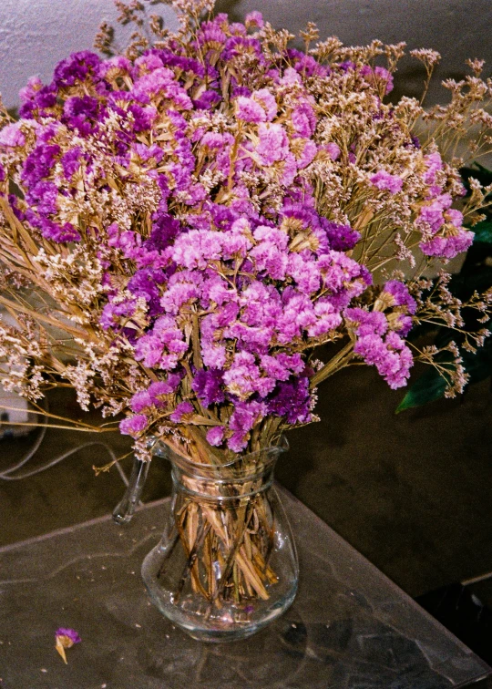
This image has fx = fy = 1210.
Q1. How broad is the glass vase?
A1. 15.1cm.

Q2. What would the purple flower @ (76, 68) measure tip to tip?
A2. 4.0cm.

